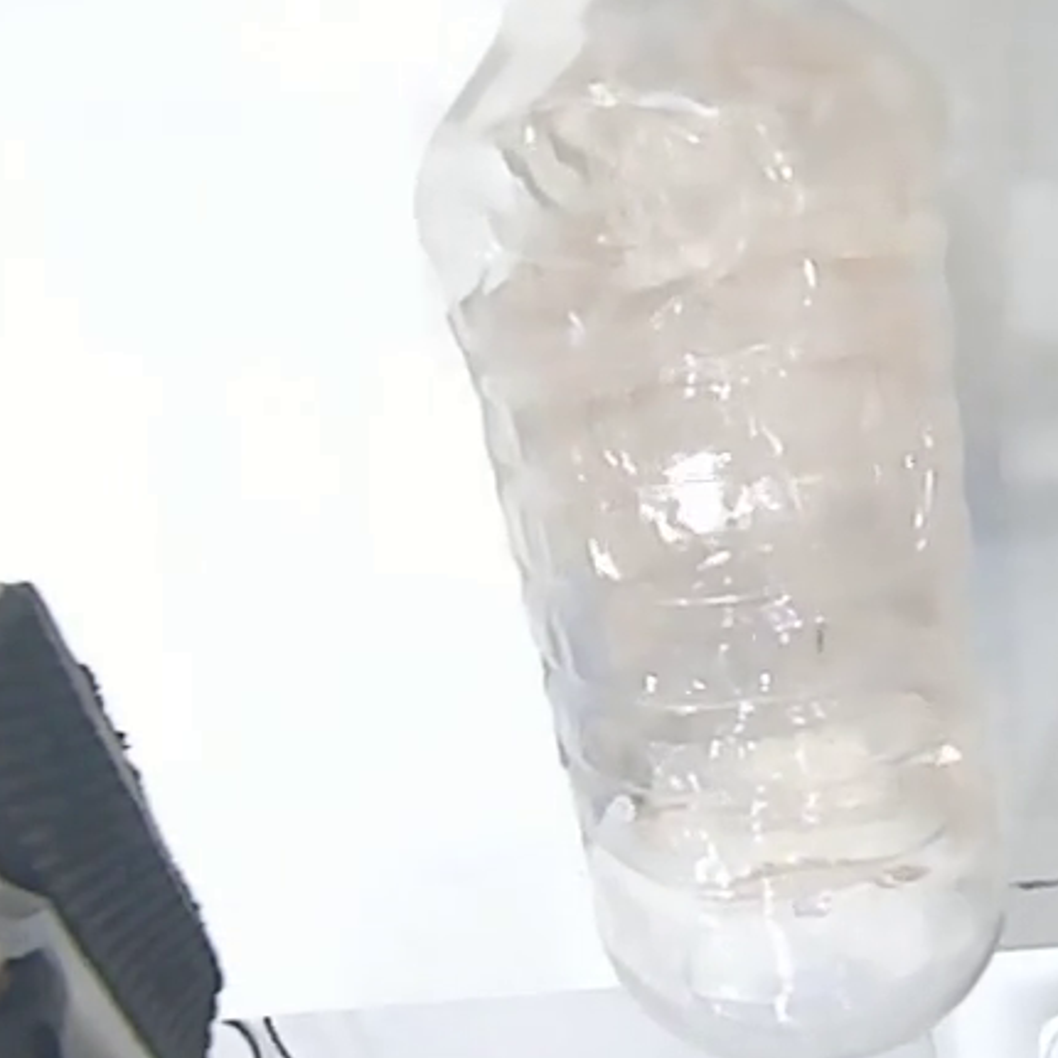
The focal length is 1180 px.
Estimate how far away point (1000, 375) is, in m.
0.184
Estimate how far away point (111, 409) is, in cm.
20.8
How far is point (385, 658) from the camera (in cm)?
22.5
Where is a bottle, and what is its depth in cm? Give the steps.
Pixel: (717, 417)
Edges: (472, 372), (948, 333)
Span in the image = sqrt((948 - 472)^2 + (372 - 333)^2) = 478 px
Actual span ≈ 6.1 cm
Distance = focal length * actual span / span in the image = 1180 * 6.1 / 478 = 15.1 cm
